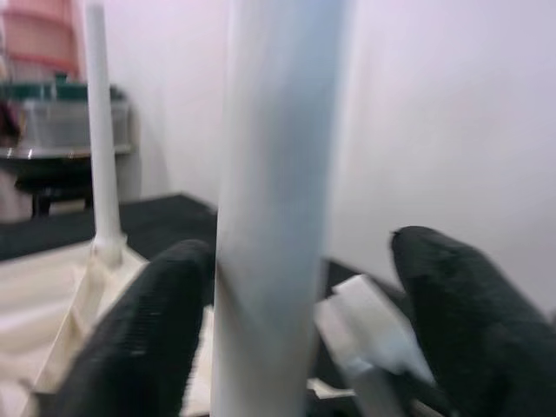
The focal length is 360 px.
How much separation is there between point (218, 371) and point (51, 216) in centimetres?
89.3

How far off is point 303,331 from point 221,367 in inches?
1.05

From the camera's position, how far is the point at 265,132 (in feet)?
0.28

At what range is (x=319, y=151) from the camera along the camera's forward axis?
8.8cm

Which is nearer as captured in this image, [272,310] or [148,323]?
[148,323]

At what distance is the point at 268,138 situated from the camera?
8.5cm

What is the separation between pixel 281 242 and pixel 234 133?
0.098 ft

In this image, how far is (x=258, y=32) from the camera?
3.12 inches

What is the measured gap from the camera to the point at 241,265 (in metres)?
0.09

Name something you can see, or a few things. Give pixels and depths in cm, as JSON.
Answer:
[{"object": "leg", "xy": [278, 208], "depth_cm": 8.9}]

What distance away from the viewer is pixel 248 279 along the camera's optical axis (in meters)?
0.09

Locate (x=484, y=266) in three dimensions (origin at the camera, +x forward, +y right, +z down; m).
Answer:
(0.069, 0.039, 0.012)

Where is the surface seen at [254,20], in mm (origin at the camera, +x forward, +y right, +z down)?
(79, -6, -41)

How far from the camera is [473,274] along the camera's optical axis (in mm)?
68

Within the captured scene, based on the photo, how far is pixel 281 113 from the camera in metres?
0.08

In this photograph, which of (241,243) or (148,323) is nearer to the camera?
(148,323)

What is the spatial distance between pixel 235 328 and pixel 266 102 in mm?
58

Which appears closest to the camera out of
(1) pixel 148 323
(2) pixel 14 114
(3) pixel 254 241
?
(1) pixel 148 323
